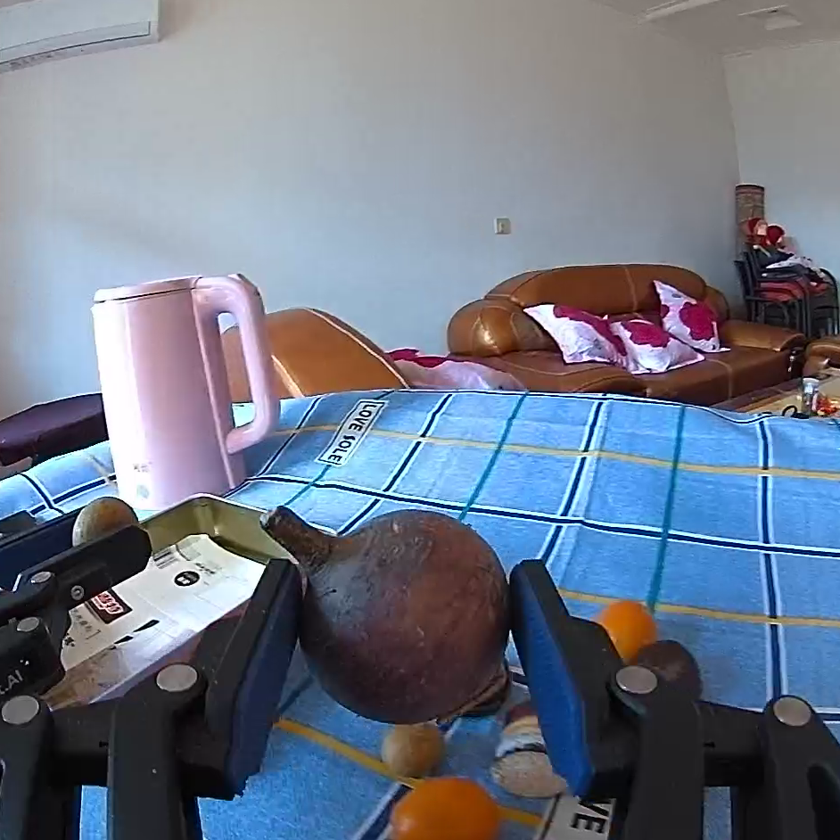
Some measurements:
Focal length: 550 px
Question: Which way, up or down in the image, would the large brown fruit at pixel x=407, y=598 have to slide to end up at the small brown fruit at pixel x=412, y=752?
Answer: down

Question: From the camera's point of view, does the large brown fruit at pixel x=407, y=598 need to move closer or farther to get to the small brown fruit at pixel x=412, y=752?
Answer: farther

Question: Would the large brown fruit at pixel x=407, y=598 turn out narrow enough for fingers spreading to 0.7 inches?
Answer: no

